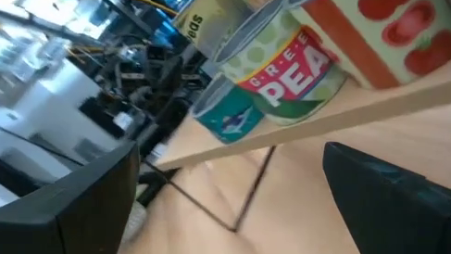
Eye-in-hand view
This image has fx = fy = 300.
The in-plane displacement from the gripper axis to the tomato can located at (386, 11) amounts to 5.9 centimetres to the right and 4.7 centimetres up.
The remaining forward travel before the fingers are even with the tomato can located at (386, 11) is 2.6 centimetres.
